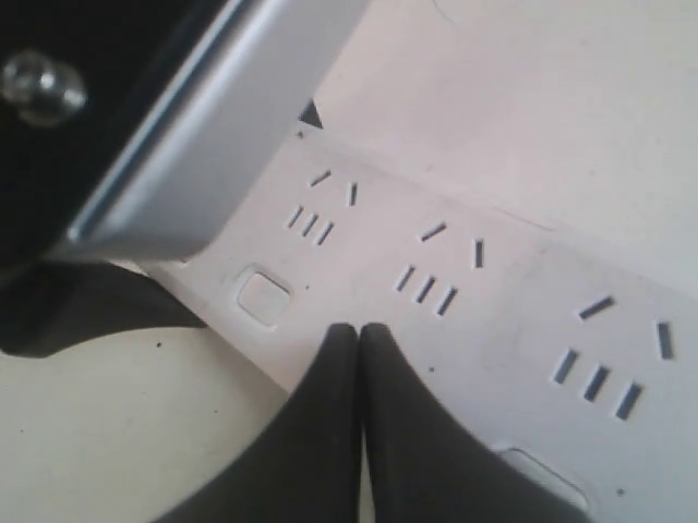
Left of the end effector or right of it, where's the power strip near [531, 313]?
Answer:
right
